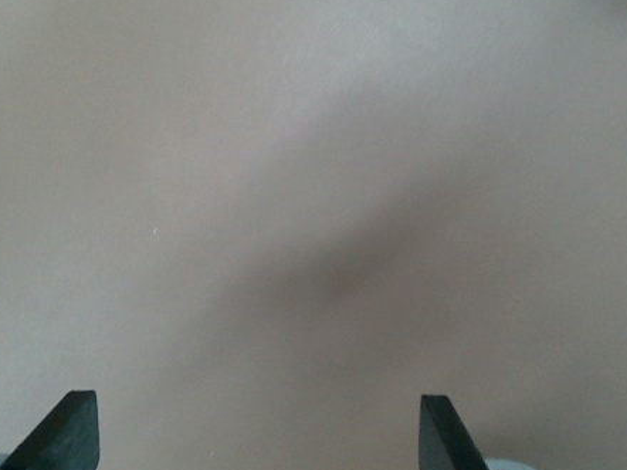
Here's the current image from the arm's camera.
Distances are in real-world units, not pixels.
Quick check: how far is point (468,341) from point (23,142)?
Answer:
314 mm.
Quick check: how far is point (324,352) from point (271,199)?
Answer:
106 mm.
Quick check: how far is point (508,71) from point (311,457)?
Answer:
280 mm.
